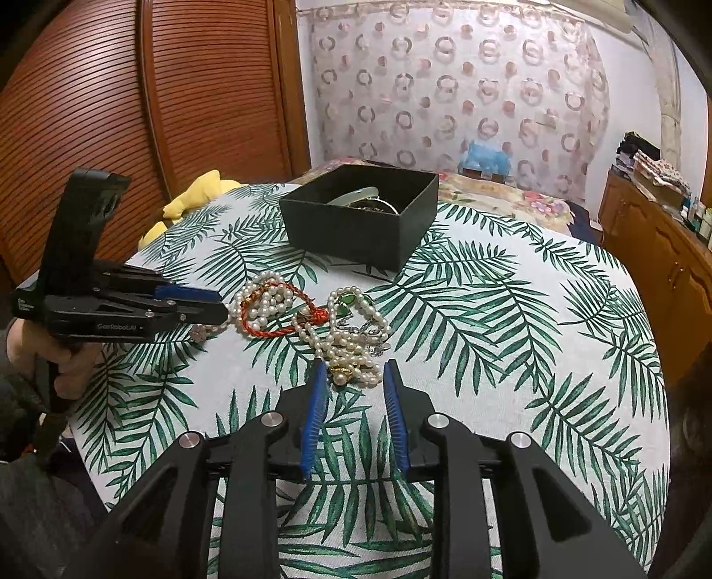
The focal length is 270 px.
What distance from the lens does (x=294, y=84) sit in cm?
170.7

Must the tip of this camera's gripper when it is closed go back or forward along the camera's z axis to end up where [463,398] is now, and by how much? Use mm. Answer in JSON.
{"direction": "forward", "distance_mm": 20}

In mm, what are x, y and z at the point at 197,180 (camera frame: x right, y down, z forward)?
(-470, -359, 665)

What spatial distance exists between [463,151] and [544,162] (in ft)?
2.06

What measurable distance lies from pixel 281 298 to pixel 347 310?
0.189 ft

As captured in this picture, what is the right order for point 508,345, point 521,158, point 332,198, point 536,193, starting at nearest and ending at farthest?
1. point 508,345
2. point 332,198
3. point 536,193
4. point 521,158

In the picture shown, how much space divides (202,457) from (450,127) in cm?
218.5

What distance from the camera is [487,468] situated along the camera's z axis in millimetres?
63

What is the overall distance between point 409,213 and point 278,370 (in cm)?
15.9

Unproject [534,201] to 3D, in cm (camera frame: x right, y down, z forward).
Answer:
(86.8, -47.4, 105.3)

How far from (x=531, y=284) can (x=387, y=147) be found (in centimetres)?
211.8

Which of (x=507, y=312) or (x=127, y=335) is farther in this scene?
(x=507, y=312)

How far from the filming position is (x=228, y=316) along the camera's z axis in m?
0.22

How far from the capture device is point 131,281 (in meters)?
0.17

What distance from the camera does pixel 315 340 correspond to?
18.5 cm

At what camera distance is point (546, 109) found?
1177 millimetres

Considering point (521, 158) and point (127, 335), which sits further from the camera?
point (521, 158)

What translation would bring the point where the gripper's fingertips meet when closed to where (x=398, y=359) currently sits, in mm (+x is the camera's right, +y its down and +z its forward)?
(28, 2, 47)

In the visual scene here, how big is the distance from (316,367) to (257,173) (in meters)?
1.32

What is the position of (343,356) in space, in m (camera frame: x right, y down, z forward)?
(-0.007, 0.037, 0.176)

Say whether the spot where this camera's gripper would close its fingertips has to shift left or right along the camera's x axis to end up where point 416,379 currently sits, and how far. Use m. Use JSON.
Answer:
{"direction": "right", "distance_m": 0.038}

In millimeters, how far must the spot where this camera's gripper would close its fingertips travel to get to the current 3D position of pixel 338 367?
44

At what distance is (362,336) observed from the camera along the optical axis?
7.35 inches

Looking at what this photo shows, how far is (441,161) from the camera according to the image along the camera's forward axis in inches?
72.62

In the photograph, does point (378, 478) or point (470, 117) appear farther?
point (470, 117)

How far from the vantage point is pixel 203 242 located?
0.33 metres

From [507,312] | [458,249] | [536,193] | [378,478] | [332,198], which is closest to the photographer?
[378,478]
